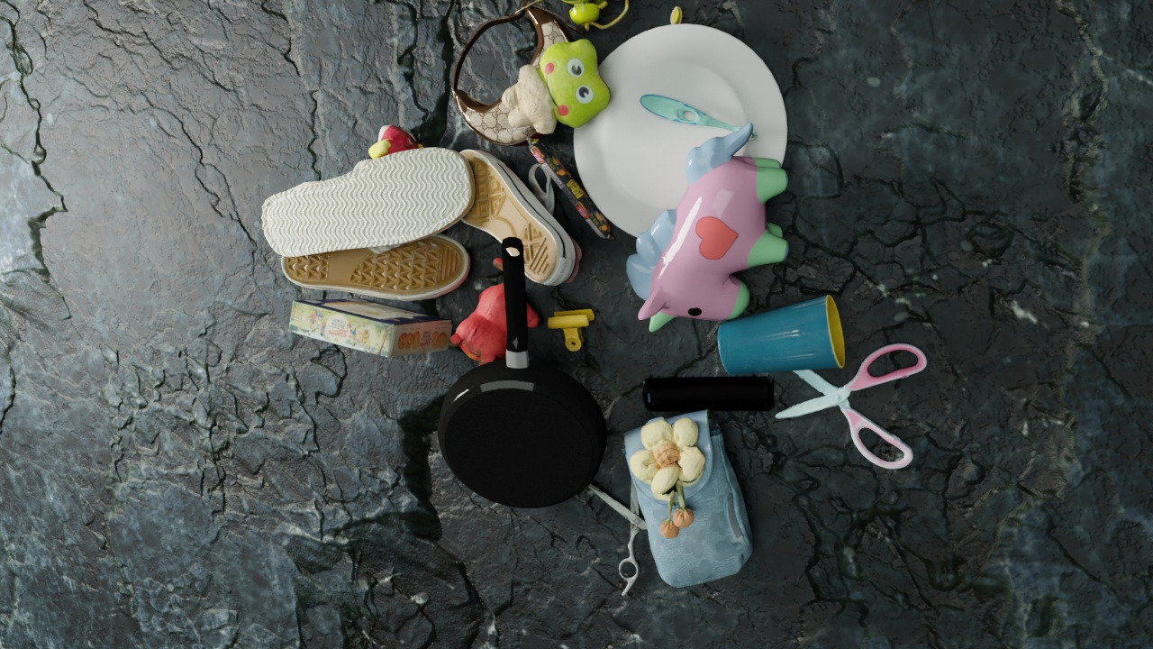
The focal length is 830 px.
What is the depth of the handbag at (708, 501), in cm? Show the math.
Edge pixels: (669, 418), (717, 579)
True span across the line of sight ≈ 18.8 cm
Span in the image = √((717 - 669)² + (579 - 418)²) = 168 px
Distance from the camera = focal length × true span / span in the image = 830 × 18.8 / 168 = 92.9 cm
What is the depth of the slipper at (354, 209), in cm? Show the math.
Edge pixels: (261, 226), (473, 182)
True span across the line of sight ≈ 26.0 cm
Span in the image = √((473 - 261)² + (226 - 182)²) = 217 px
Distance from the camera = focal length × true span / span in the image = 830 × 26.0 / 217 = 99.4 cm
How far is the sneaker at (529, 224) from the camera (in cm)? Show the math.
Edge pixels: (460, 152), (580, 258)
True span across the line of sight ≈ 18.9 cm
Span in the image = √((580 - 460)² + (258 - 152)²) = 160 px
Distance from the camera = focal length × true span / span in the image = 830 × 18.9 / 160 = 98.0 cm
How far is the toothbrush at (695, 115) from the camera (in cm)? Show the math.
Edge pixels: (640, 98), (736, 130)
True span across the line of sight ≈ 11.0 cm
Span in the image = √((736 - 640)² + (130 - 98)²) = 101 px
Distance from the camera = focal length × true span / span in the image = 830 × 11.0 / 101 = 90.4 cm
